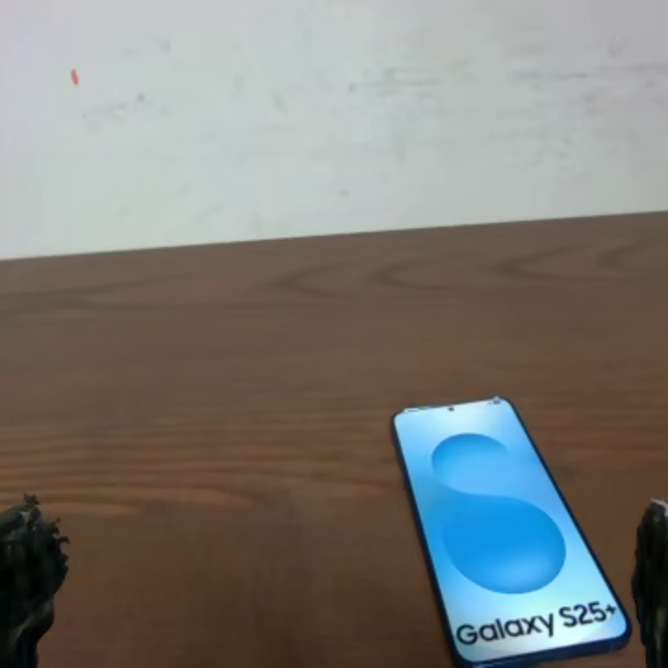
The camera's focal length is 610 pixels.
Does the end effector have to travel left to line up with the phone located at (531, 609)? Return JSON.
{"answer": false}
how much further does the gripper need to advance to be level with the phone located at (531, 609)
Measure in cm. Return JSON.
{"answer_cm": 10.7}
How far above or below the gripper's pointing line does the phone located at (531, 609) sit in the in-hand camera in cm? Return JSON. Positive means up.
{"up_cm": -14.5}
